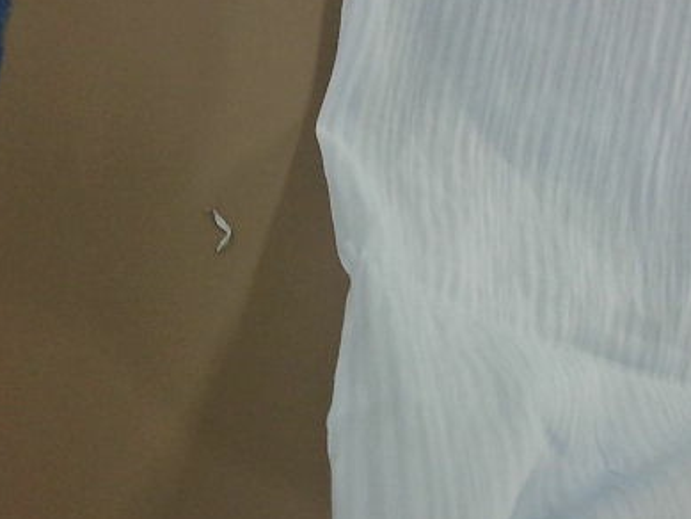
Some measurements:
* **depth reading for the point at (31,219):** 10.3 inches
* **the point at (535,235) z distance from camera:** 10.9 inches
* **the point at (548,374) z distance from camera:** 10.7 inches
* **dist the point at (631,221) to the point at (31,219):** 7.7 inches
* **depth to the point at (295,487):** 10.7 inches
* **viewer distance to the point at (137,196):** 10.4 inches
